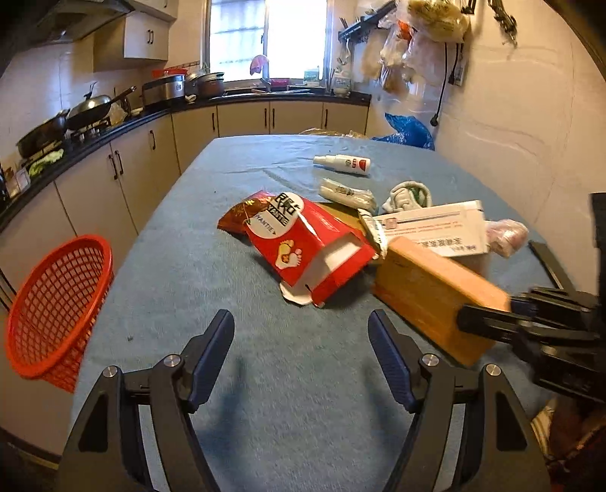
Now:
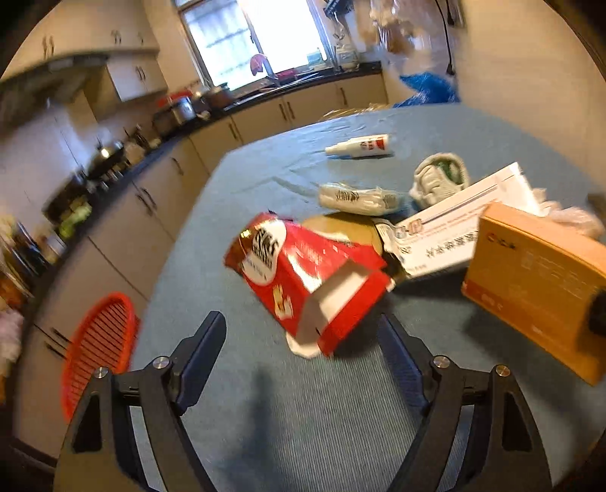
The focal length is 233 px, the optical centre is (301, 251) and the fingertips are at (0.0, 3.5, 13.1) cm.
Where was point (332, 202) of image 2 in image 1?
[331, 193]
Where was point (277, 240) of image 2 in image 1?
[298, 205]
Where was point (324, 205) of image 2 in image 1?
[322, 194]
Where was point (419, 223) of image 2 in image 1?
[394, 221]
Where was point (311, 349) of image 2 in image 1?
[303, 298]
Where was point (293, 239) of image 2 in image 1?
[309, 207]
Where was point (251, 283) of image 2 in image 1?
[255, 238]
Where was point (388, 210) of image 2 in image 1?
[371, 209]
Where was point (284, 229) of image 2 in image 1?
[301, 199]
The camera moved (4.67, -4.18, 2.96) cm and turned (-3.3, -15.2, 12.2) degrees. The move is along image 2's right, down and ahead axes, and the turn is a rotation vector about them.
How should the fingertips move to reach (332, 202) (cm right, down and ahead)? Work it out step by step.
Same point in image 1: (331, 193)
Lens distortion: small
Corrected for the turn = (331, 193) rotated by (3.3, 15.2, -12.2) degrees = (382, 162)
Disparity in x = 382 - 332 = 50 px
Pixels from centre = 382 - 301 = 81 px
Depth = (focal length × move right - pixels from centre × move ahead) / disparity = (233 × 4.67 - 81 × 2.96) / 50 = (1088.11 - 239.76) / 50 = 848.35 / 50 = 17.0 cm
Right of the camera = (x - centre x) × depth / focal length = (332 - 301) × 17.0 / 233 = 2.3 cm
Down from the camera = (y - centre y) × depth / focal length = (202 - 251) × 17.0 / 233 = -3.6 cm
Offset = (right, down, depth) - fingertips = (2.3, -3.6, 17.0) - (0.0, 3.5, 13.1) = (2.3, -7.1, 3.9) cm
Would the fingertips close on that exact spot? no
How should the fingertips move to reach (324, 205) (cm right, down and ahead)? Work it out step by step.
Same point in image 1: (322, 194)
Lens distortion: small
Corrected for the turn = (322, 194) rotated by (3.3, 15.2, -12.2) degrees = (372, 166)
Disparity in x = 372 - 324 = 48 px
Pixels from centre = 372 - 301 = 71 px
Depth = (focal length × move right - pixels from centre × move ahead) / disparity = (233 × 4.67 - 71 × 2.96) / 48 = (1088.11 - 210.16) / 48 = 877.95 / 48 = 18.3 cm
Right of the camera = (x - centre x) × depth / focal length = (324 - 301) × 18.3 / 233 = 1.8 cm
Down from the camera = (y - centre y) × depth / focal length = (205 - 251) × 18.3 / 233 = -3.6 cm
Offset = (right, down, depth) - fingertips = (1.8, -3.6, 18.3) - (0.0, 3.5, 13.1) = (1.8, -7.1, 5.2) cm
Would the fingertips close on that exact spot? no
